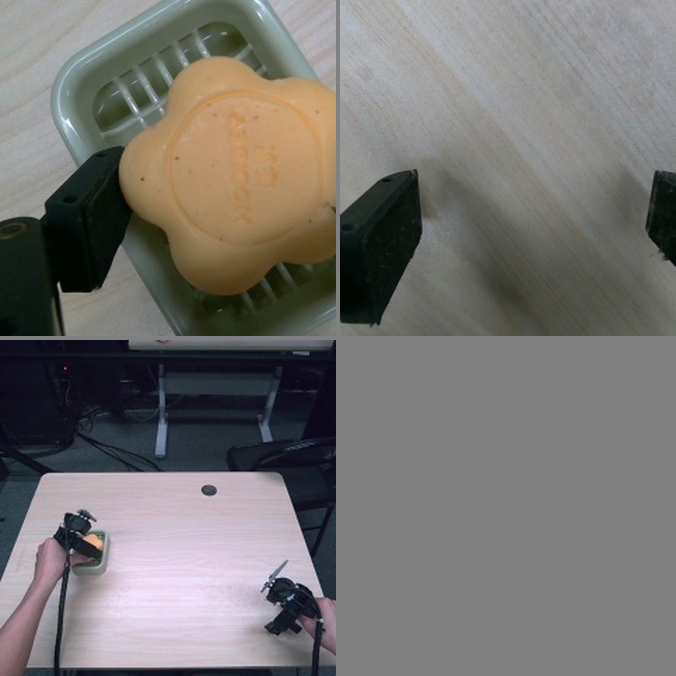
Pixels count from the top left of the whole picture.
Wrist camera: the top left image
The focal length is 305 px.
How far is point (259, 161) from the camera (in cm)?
7.4
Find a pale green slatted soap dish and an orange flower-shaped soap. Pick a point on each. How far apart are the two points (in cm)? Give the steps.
Pale green slatted soap dish: at (86, 77), depth ≈ 10.8 cm
Orange flower-shaped soap: at (238, 171), depth ≈ 7.4 cm
Difference across the image ≈ 6.1 cm
Depth difference = 10.8 - 7.4 = 3.4 cm
Straight-line distance = √(difference across the image² + depth difference²) = √(6.1² + 3.4²) = 7.0 cm
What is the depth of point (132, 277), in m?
0.135
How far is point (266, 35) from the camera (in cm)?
10.5
